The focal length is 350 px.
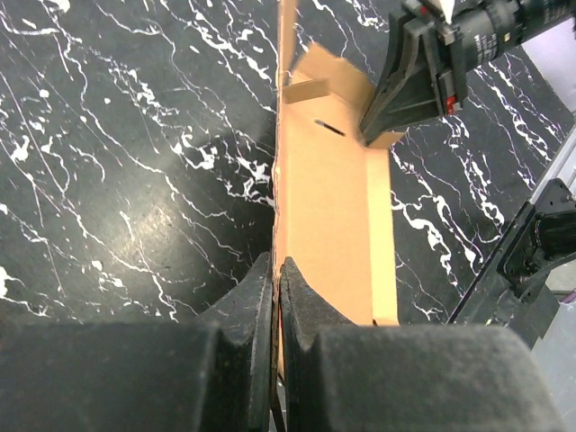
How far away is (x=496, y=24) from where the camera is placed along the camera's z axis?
0.297m

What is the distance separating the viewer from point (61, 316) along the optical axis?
0.903 ft

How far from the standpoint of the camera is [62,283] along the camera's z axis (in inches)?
11.00

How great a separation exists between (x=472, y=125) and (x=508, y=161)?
7.8 centimetres

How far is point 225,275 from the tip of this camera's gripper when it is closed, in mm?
188

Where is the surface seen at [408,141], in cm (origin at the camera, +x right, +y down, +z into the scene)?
(15.7, -9.5, 43.6)

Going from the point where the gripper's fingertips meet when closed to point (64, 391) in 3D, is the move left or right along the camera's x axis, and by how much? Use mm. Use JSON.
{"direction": "left", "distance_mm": 17}

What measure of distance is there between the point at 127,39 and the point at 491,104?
1.591ft

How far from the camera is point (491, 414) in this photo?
0.028 m

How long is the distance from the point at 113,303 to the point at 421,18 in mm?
350

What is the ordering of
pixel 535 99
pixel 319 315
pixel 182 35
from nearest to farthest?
pixel 319 315
pixel 182 35
pixel 535 99

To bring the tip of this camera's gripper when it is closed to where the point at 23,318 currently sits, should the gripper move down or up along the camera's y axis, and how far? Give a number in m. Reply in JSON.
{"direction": "down", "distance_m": 0.057}

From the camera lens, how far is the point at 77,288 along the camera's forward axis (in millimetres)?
282

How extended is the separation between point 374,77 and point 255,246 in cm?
26.2

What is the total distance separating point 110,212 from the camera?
301 mm

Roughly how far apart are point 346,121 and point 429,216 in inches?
6.18

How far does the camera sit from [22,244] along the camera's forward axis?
27.4cm

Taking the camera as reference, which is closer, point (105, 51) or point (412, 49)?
point (412, 49)

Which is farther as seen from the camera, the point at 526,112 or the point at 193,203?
the point at 526,112

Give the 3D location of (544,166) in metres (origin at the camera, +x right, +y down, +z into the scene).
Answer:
(0.400, -0.079, 0.529)

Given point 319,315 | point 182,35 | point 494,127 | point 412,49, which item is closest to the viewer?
point 319,315

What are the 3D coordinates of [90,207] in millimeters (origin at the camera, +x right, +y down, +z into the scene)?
(-161, -9, 296)

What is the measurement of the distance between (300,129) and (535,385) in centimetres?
33.0

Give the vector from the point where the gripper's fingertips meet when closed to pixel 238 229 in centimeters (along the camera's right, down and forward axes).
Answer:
(-4.0, -0.9, 19.0)

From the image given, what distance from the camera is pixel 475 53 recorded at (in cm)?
31.0

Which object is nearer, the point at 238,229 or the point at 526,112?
the point at 238,229

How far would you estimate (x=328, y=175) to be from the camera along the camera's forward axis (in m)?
0.364
